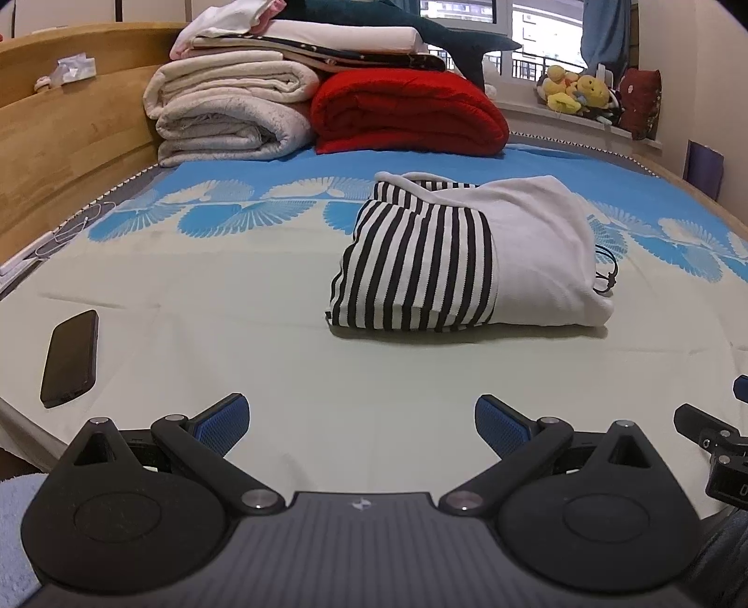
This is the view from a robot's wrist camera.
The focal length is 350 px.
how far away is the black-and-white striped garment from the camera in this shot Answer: Roughly 312 millimetres.
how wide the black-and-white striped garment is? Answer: Roughly 146 millimetres.
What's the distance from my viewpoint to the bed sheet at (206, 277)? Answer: Roughly 434 millimetres.
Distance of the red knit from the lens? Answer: Roughly 857 millimetres.
